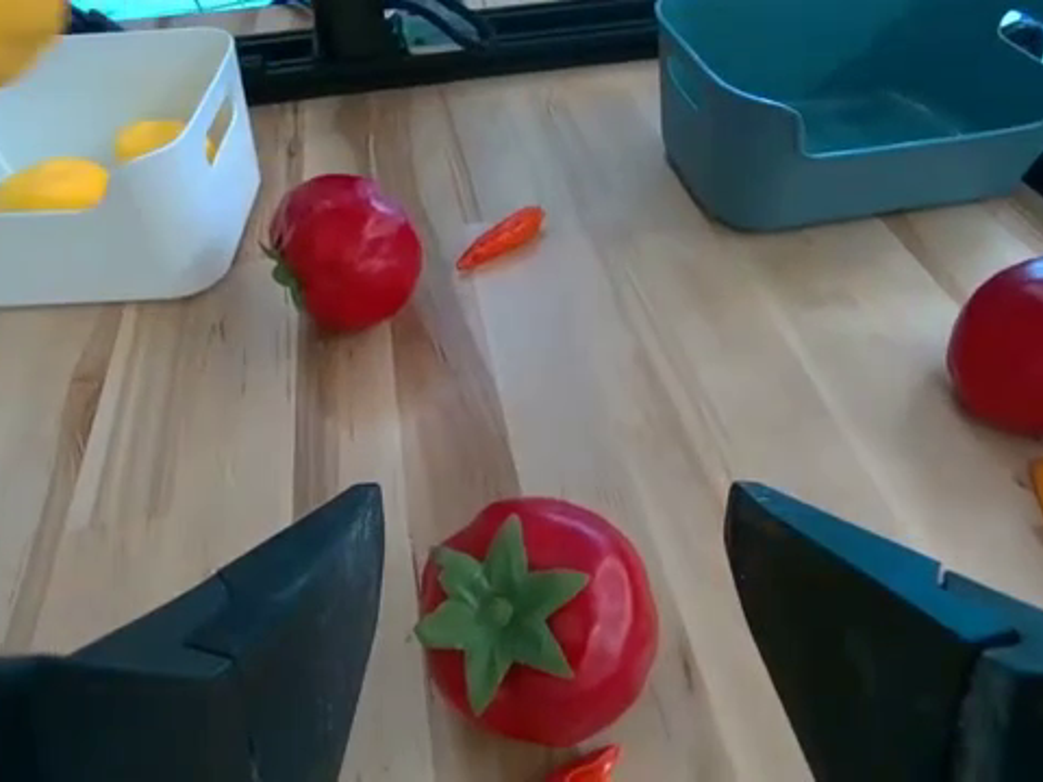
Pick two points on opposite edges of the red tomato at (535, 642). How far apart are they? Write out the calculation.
Real size ≈ 6.1 cm
Edges: (526, 739), (550, 501)
Size in pixels = √((550 − 526)² + (739 − 501)²) = 239 px
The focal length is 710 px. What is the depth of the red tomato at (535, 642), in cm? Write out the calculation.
Distance from the camera = focal length × real size ÷ size in pixels = 710 × 6.1 ÷ 239 = 18.1 cm
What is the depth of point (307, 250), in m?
0.292
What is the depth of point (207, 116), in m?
0.328
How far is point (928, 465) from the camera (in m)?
0.272
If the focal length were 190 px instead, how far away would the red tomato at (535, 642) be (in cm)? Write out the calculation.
Distance from the camera = focal length × real size ÷ size in pixels = 190 × 6.1 ÷ 239 = 4.8 cm
